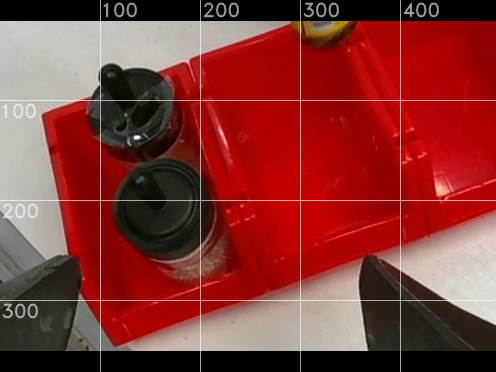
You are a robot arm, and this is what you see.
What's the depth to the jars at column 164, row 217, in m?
0.338

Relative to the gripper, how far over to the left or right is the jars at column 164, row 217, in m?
left: 0.042

